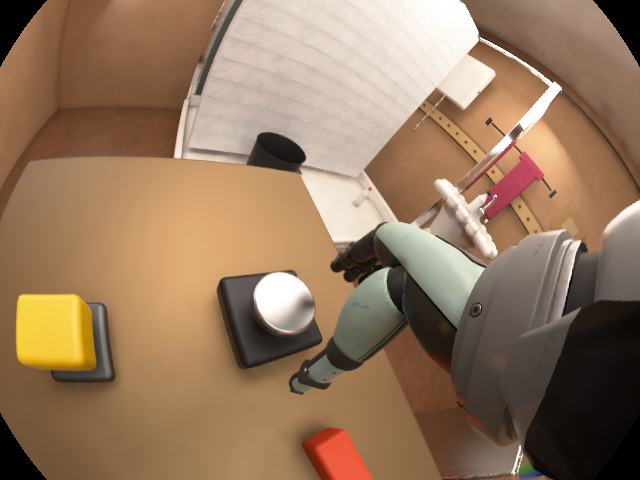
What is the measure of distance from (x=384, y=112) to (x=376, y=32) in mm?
701

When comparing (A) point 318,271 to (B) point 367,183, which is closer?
(A) point 318,271

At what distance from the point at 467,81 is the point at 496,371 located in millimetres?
2515

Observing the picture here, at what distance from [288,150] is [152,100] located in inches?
64.17

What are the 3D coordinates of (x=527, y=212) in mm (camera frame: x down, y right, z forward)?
(-243, 1830, 1306)

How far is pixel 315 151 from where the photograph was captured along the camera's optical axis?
165.6 cm

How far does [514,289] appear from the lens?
0.107 ft

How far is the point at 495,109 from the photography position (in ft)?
4.621

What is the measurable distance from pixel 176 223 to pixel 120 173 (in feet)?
0.463

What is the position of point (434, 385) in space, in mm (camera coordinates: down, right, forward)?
(1210, 952, 1367)

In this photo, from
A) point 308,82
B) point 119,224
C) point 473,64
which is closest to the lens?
point 119,224

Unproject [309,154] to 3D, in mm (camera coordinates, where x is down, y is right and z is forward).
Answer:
(-683, -84, 1660)

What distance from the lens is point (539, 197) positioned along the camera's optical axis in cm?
121.7

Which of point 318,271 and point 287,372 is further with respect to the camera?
point 318,271

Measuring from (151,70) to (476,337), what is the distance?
98.17 inches

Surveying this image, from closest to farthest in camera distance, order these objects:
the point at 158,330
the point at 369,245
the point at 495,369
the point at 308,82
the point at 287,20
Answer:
the point at 495,369 → the point at 369,245 → the point at 158,330 → the point at 287,20 → the point at 308,82

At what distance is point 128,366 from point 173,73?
2.366 m

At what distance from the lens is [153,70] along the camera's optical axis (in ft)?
3.790

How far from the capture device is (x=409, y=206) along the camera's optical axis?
2.327 meters

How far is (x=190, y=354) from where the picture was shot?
17.5cm

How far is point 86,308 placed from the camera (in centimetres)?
10.2

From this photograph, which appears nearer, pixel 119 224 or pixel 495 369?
pixel 495 369

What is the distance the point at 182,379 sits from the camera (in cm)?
15.4
